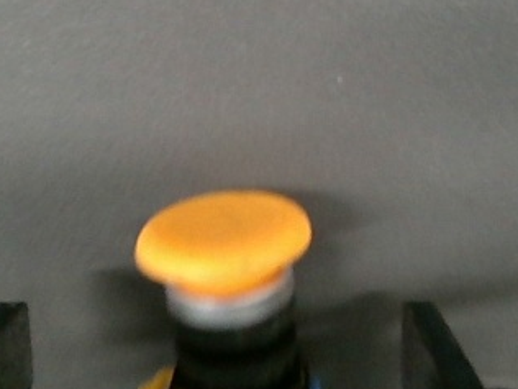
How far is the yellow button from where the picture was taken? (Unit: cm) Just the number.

14.4

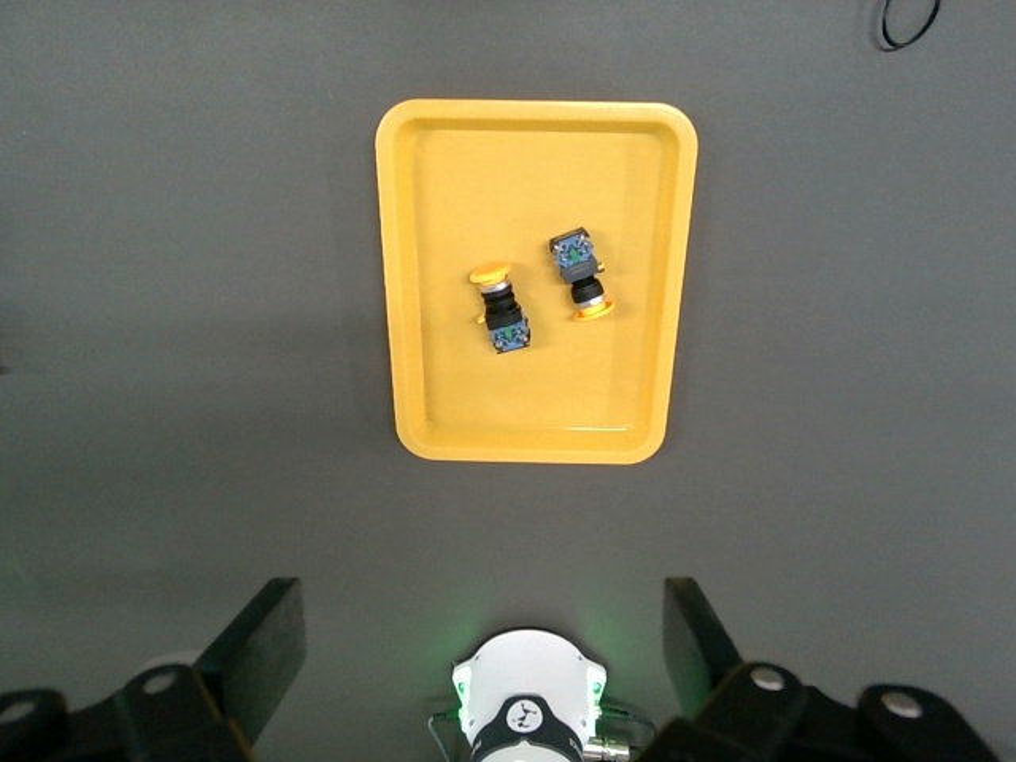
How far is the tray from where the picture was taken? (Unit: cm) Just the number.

62.8

